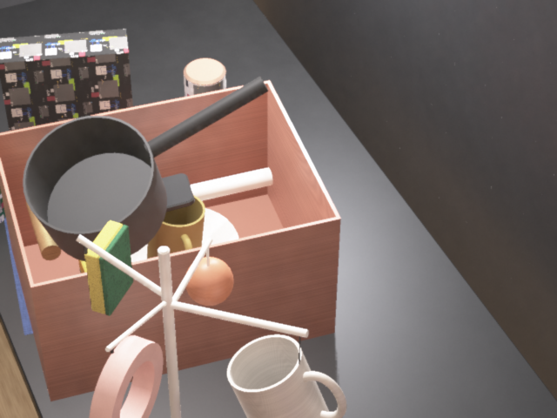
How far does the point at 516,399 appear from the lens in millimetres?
1806

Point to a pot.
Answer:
(110, 174)

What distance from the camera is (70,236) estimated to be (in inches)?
66.77

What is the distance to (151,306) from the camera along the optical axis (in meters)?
1.737

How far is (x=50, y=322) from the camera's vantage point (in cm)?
169.9

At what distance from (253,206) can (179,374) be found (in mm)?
342

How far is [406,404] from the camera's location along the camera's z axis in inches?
70.82

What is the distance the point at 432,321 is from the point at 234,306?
0.986ft

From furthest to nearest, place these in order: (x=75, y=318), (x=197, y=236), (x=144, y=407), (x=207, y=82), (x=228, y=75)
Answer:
(x=228, y=75), (x=207, y=82), (x=197, y=236), (x=75, y=318), (x=144, y=407)

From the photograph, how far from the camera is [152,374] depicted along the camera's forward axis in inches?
55.90

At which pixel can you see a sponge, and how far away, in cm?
(106, 273), 148.0 cm

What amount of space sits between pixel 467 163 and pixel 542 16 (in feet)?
1.185

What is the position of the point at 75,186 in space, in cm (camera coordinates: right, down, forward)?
(-27.3, -3.0, 182.0)

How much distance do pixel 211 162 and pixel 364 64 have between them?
1.304ft

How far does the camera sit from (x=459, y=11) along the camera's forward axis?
6.259 ft

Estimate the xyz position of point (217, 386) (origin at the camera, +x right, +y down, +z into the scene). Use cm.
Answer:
(-8.2, 23.7, 182.0)

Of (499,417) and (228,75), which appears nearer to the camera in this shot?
(499,417)

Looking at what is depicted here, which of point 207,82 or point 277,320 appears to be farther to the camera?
point 207,82

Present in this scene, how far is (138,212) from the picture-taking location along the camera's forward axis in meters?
1.699
